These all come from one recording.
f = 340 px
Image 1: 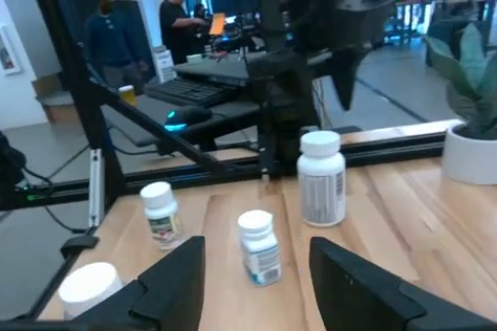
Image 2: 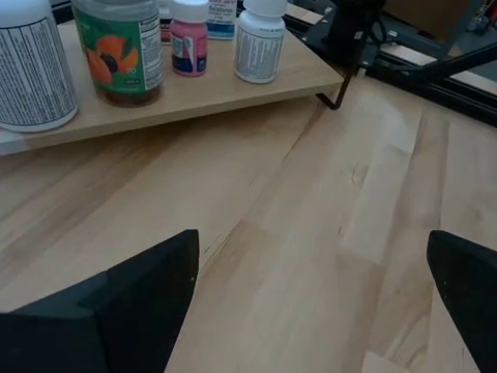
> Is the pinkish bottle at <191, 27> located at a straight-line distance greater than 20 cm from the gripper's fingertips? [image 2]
Yes.
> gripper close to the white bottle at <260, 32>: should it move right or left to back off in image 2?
Right.
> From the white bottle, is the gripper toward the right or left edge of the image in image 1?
Left.
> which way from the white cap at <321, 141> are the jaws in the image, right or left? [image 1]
Left.
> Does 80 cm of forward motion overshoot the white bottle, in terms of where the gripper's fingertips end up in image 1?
Yes.
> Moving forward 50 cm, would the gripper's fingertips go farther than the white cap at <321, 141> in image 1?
Yes.
